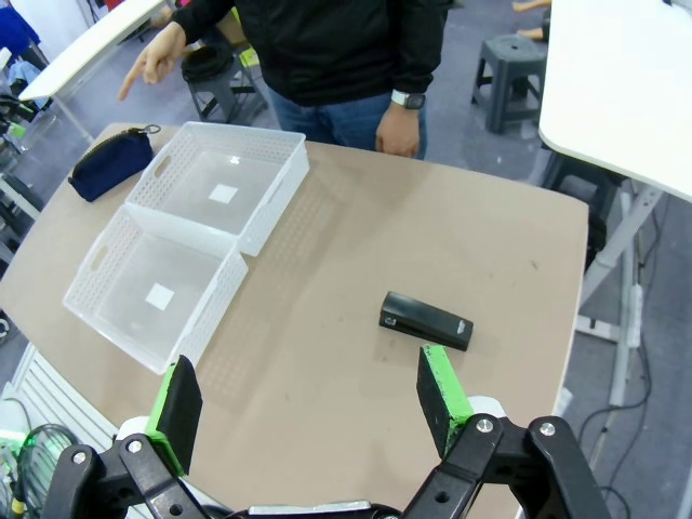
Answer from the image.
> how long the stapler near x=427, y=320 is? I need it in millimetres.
about 112 millimetres
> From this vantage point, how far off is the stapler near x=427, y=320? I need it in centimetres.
about 45.3 centimetres
